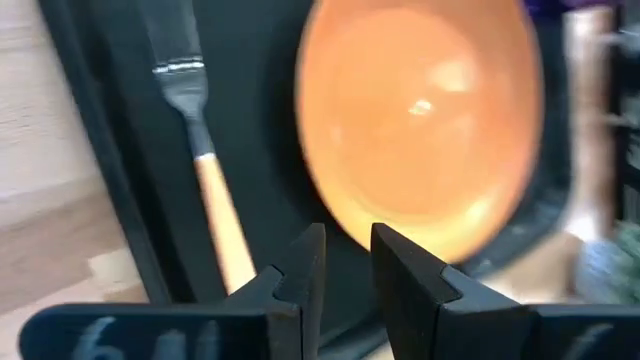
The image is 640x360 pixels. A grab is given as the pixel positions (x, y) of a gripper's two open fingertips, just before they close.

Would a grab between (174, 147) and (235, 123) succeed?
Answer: No

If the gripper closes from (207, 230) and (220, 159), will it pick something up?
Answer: No

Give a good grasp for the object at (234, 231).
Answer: [[182, 199], [240, 182]]

